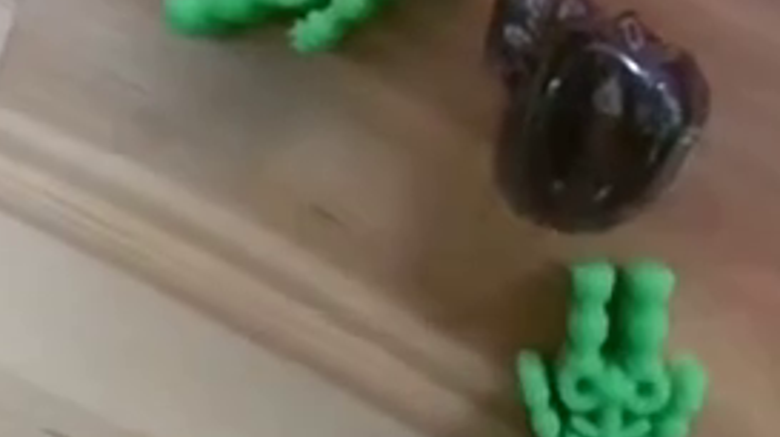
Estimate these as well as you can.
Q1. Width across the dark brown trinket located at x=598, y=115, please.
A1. 0.018 m

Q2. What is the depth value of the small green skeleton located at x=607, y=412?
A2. 0.093 m

